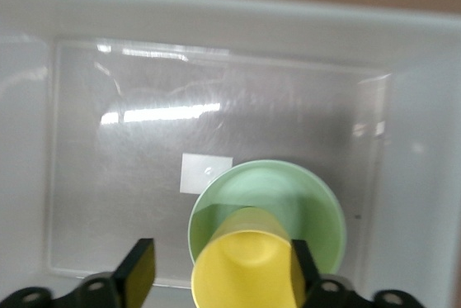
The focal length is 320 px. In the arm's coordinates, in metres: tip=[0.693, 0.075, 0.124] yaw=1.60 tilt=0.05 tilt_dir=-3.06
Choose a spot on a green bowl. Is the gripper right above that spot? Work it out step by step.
Green bowl: pixel (305, 199)
Spot straight below the gripper: (227, 231)
Error right in the image ≈ 0.066 m
Error up in the image ≈ 0.007 m
Image right, in the arm's axes = (cos(yaw), sin(yaw)) = (cos(1.60), sin(1.60)) = (-0.029, 1.000)
Image up, in the arm's axes = (-sin(yaw), cos(yaw)) = (-1.000, -0.029)
Move = error right · image right + error up · image up = 0.066 · (-0.029, 1.000) + 0.007 · (-1.000, -0.029) = (-0.009, 0.066) m
Goal = tip + move = (0.693, 0.075) + (-0.009, 0.066) = (0.684, 0.141) m
Length of the move = √((-0.009)² + 0.066²) = 0.067 m
Lined up (within 0.02 m)? 0.067 ≥ 0.02, so no
